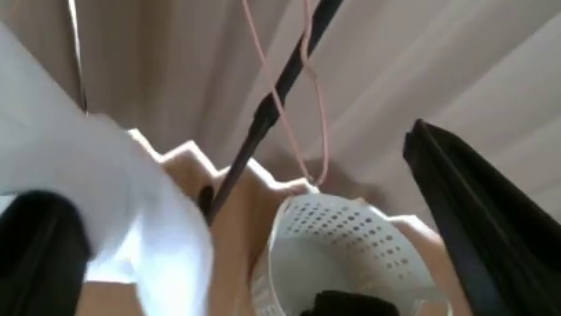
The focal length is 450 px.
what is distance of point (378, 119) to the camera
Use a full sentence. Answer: Point (378, 119) has a depth from the camera of 106.7 cm.
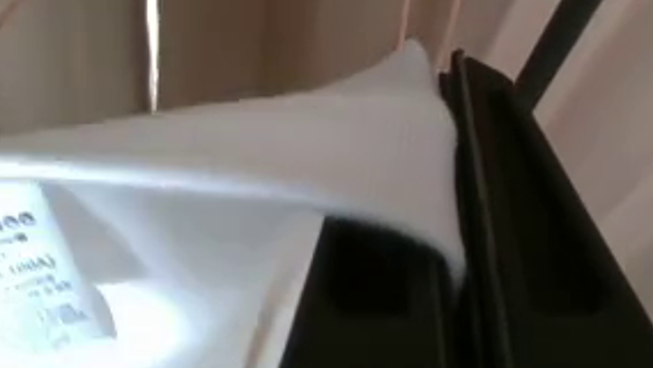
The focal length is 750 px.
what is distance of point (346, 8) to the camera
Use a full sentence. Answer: Point (346, 8) has a depth from the camera of 83.3 cm.
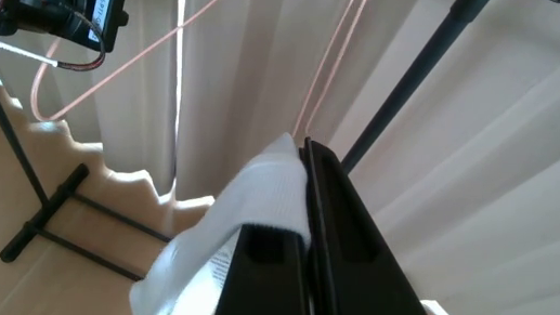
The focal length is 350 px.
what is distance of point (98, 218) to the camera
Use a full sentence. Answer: Point (98, 218) has a depth from the camera of 123.9 cm.
